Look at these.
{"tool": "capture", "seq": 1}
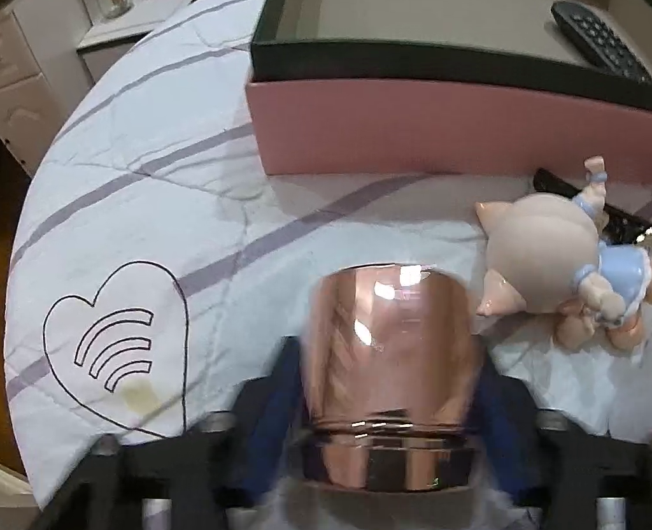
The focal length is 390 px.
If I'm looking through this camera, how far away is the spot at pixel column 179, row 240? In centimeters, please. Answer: 13.9
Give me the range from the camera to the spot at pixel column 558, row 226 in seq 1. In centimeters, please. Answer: 10.3
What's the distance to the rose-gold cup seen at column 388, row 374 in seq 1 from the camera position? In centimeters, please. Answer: 8.5
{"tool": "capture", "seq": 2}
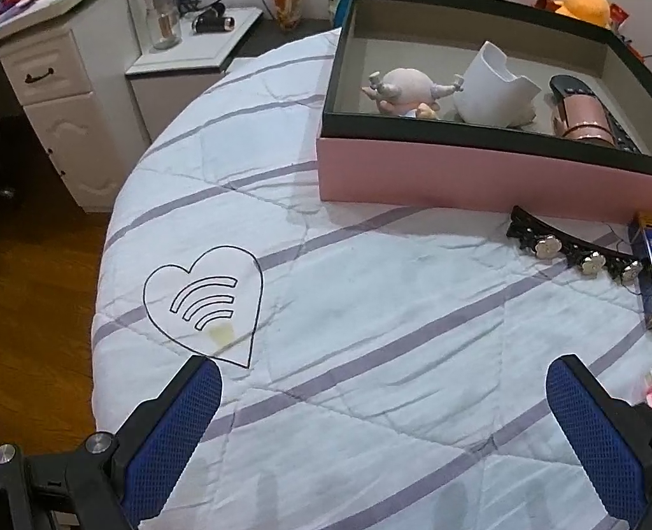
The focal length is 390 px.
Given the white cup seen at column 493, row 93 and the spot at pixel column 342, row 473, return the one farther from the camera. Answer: white cup seen at column 493, row 93
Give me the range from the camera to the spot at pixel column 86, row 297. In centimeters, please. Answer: 101.5
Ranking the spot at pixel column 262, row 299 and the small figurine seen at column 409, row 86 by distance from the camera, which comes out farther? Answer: small figurine seen at column 409, row 86
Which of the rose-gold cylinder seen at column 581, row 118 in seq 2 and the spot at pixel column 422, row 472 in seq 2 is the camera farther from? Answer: rose-gold cylinder seen at column 581, row 118 in seq 2
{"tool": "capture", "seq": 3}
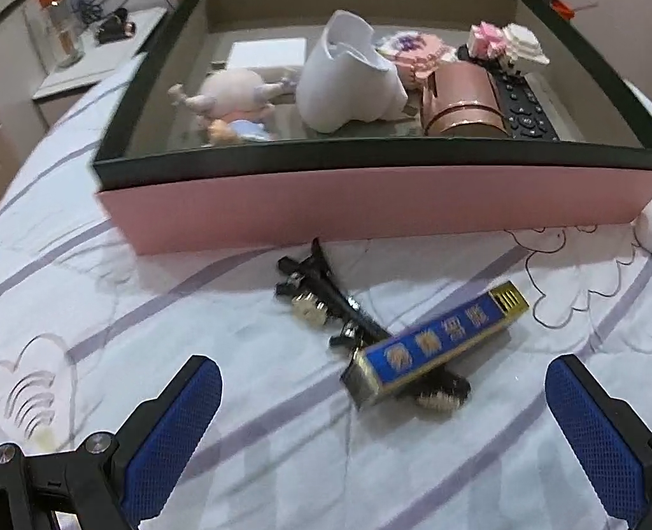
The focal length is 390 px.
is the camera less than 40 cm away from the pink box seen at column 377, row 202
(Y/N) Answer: Y.
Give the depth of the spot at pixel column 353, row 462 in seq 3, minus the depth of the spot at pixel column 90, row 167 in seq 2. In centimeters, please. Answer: -86.4
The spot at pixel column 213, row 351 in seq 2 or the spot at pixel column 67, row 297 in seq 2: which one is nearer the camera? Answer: spot at pixel column 213, row 351 in seq 2
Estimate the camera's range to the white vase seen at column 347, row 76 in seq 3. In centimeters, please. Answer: 16.9
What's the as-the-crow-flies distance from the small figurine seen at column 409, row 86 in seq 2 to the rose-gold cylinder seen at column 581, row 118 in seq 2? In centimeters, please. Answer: 11.5
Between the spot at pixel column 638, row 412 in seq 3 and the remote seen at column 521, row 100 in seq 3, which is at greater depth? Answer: remote seen at column 521, row 100 in seq 3
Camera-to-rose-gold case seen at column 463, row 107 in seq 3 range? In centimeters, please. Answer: 16.3
